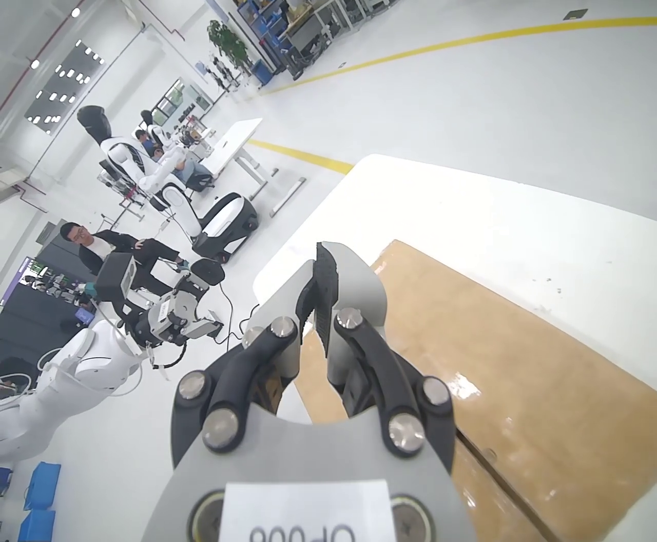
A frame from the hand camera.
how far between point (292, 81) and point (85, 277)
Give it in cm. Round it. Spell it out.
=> Five hundred twenty-five centimetres
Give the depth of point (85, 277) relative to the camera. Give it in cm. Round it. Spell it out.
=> Four hundred thirty-three centimetres
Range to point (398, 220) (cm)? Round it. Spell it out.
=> Fifty-eight centimetres
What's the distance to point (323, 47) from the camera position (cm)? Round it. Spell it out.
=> Four hundred eleven centimetres
